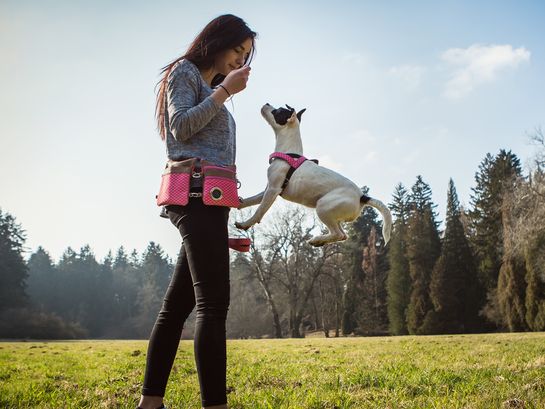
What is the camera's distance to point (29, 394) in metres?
3.25

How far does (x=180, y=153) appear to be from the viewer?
236cm

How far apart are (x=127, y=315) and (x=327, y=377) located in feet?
205

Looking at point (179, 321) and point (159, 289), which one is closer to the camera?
point (179, 321)

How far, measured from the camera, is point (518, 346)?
7.52 metres

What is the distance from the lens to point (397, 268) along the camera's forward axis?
106ft

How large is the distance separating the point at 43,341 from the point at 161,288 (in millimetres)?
39331

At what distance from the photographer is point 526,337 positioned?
37.3 feet

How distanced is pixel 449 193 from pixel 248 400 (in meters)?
36.0

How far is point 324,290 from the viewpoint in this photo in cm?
3899

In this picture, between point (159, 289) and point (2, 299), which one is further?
point (159, 289)

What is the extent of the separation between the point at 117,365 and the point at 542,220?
20940mm

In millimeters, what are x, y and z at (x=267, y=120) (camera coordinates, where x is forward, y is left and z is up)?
(3046, 34, 634)

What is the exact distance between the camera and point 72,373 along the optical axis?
5073 millimetres

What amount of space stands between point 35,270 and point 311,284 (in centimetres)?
5106

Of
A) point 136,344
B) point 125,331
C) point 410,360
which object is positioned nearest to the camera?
point 410,360

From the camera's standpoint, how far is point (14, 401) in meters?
3.04

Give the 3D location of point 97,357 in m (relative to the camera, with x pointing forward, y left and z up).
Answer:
(7.88, 3.24, -2.84)

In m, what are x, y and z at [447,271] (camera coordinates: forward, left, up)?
(29.84, -13.06, -4.98)

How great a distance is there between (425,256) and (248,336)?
19449 millimetres

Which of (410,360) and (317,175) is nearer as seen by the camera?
(317,175)

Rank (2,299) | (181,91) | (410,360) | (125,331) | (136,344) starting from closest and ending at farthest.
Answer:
(181,91)
(410,360)
(136,344)
(2,299)
(125,331)

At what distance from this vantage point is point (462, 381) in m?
3.28
